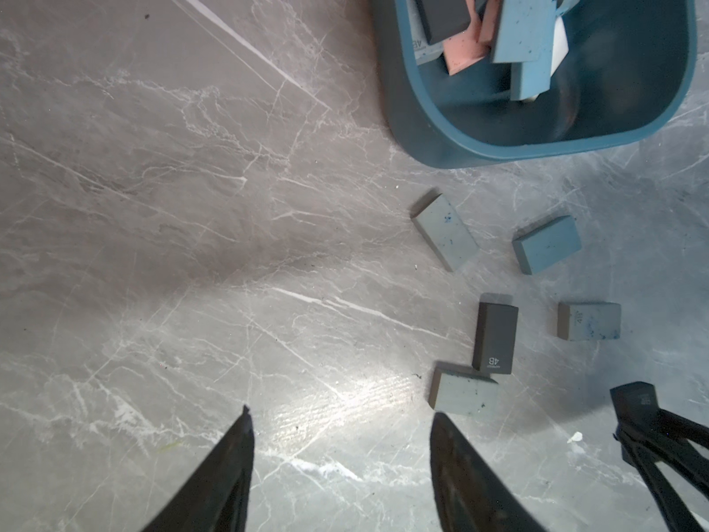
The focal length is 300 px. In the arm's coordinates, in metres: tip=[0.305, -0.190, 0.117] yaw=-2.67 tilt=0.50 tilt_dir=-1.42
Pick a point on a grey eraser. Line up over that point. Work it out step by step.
Grey eraser: at (586, 320)
Going straight down, the gripper lands at: (318, 344)
Gap right in the picture ≈ 0.194 m
Gap up in the picture ≈ 0.010 m
Picture right, in the arm's axes = (cos(yaw), sin(yaw)) = (cos(-2.67), sin(-2.67)) = (-0.891, -0.454)
Picture up, in the arm's axes = (-sin(yaw), cos(yaw)) = (0.454, -0.891)
Move = gap right × picture right + gap up × picture up = 0.194 × (-0.891, -0.454) + 0.010 × (0.454, -0.891) = (-0.168, -0.097) m
New position = tip + move = (0.305, -0.190) + (-0.168, -0.097) = (0.137, -0.287) m
Length of the move = √((-0.168)² + (-0.097)²) = 0.194 m
Lined up to begin with (within 0.02 m)? 0.194 ≥ 0.02, so no
